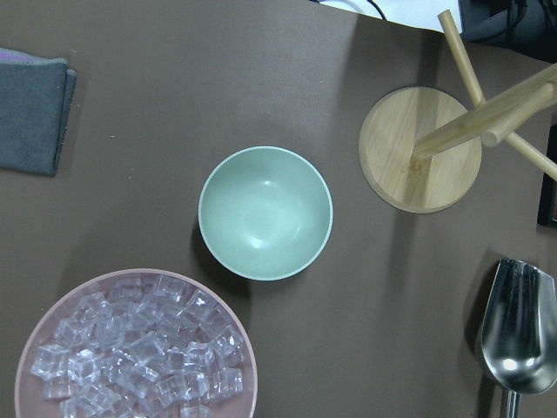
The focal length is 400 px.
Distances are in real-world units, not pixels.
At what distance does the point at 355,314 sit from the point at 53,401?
309mm

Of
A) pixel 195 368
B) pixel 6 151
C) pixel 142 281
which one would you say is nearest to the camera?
pixel 142 281

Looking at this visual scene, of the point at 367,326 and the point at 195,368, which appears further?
the point at 367,326

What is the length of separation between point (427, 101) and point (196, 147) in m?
0.278

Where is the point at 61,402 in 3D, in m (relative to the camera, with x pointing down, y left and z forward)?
(0.175, 0.196, 0.360)

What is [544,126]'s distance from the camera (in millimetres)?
503

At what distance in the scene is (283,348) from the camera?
0.446 meters

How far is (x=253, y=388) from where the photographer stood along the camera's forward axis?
346 mm

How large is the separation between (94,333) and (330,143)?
1.031 ft

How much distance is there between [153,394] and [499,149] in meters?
0.473

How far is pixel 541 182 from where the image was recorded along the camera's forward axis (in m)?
0.495

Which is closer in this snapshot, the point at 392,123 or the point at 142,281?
the point at 142,281

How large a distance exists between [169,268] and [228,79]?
0.225m

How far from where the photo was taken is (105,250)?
0.435m

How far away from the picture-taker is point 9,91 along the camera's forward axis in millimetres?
430

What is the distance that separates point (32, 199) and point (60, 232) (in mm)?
46

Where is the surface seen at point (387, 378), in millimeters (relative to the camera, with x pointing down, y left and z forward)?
(193, -122, 455)

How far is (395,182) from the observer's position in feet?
1.526

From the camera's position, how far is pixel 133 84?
0.454 meters

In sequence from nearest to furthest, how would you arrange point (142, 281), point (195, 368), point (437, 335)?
point (142, 281) < point (195, 368) < point (437, 335)

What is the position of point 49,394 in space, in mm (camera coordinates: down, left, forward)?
(165, 205, 356)

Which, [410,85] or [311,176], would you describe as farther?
[410,85]

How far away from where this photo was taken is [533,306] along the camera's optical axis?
1.499ft
